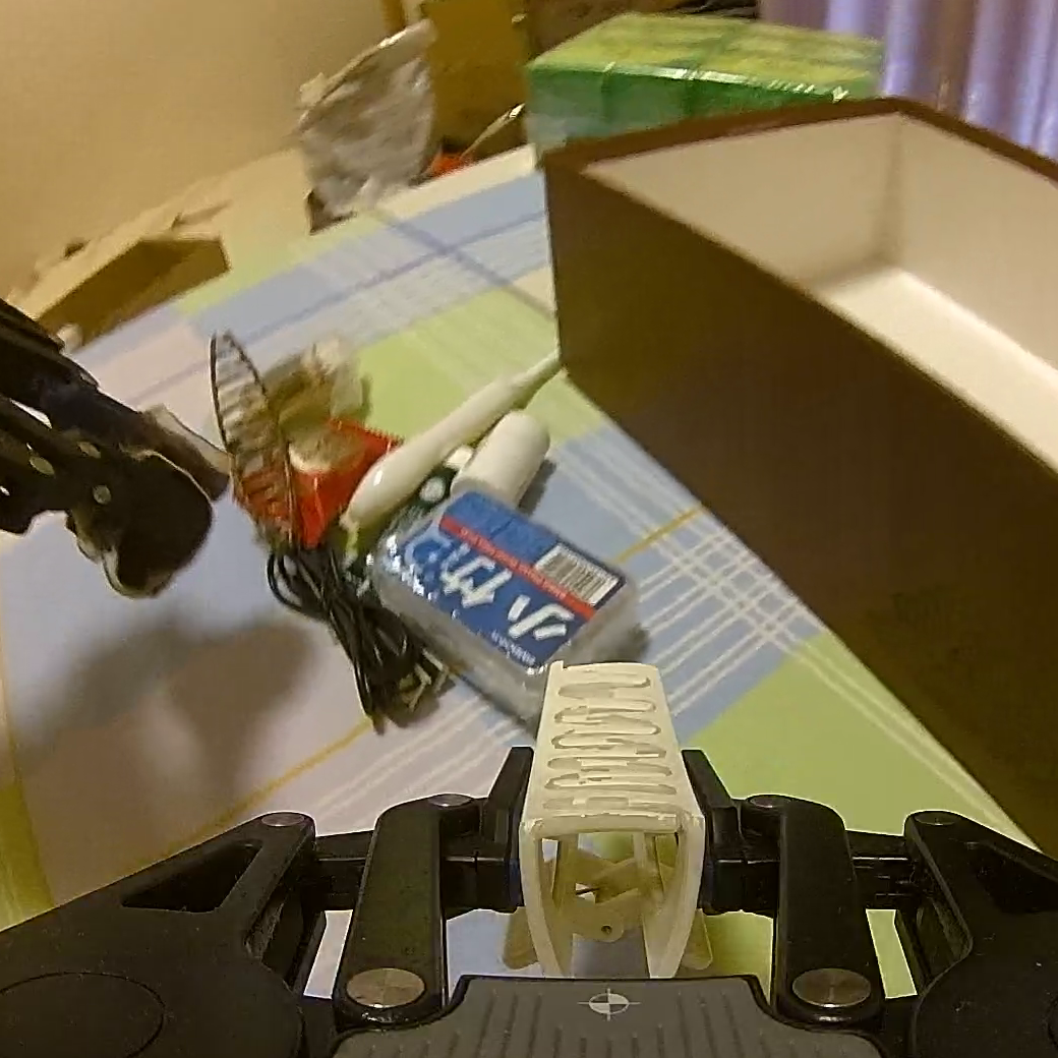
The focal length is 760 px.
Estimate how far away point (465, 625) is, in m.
0.237
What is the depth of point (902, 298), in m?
0.409
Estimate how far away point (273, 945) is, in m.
0.067
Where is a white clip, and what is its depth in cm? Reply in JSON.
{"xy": [606, 770], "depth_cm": 11.1}
